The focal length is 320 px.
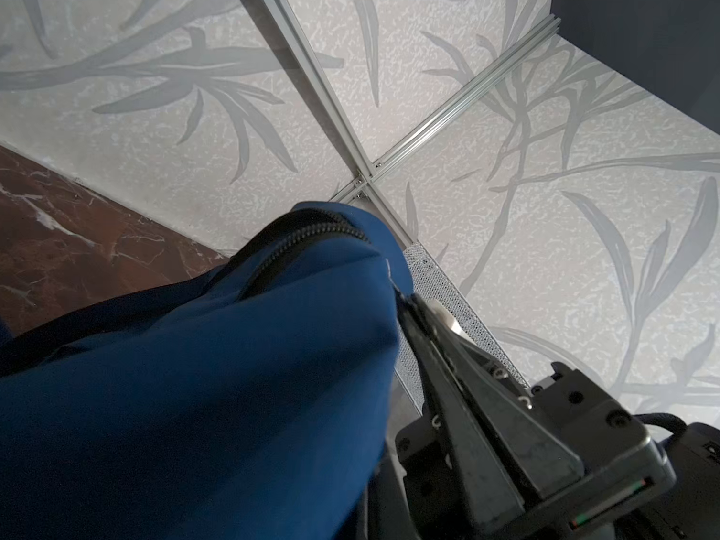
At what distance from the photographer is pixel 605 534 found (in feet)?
0.380

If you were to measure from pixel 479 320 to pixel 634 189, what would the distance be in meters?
0.395

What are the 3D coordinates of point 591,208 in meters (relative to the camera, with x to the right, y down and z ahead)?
(0.475, -0.119, 0.659)

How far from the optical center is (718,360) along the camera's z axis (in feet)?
1.727

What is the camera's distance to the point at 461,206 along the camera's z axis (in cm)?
75.6

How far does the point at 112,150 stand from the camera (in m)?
0.510

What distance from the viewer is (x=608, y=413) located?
0.118m

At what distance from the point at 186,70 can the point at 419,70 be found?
0.464m

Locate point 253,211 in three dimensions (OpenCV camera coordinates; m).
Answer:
(-0.247, -0.126, 0.749)

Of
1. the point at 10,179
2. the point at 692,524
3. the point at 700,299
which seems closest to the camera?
the point at 692,524

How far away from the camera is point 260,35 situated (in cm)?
50.4

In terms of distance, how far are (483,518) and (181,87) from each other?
0.609 m

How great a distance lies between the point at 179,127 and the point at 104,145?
11.1 centimetres

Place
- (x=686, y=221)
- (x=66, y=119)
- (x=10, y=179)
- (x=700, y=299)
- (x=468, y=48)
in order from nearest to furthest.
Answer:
1. (x=10, y=179)
2. (x=66, y=119)
3. (x=700, y=299)
4. (x=686, y=221)
5. (x=468, y=48)

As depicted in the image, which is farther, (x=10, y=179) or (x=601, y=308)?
(x=601, y=308)

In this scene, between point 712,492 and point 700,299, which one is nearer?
point 712,492

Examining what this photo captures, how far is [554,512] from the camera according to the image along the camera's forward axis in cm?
10.6

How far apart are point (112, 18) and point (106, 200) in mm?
234

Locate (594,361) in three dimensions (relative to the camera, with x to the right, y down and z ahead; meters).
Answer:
(0.427, 0.157, 0.585)

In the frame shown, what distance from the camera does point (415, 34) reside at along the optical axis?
63.8 cm

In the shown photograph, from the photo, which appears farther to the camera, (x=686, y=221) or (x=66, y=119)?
(x=686, y=221)

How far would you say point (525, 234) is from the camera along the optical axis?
0.691 meters

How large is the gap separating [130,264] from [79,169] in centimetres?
17.2
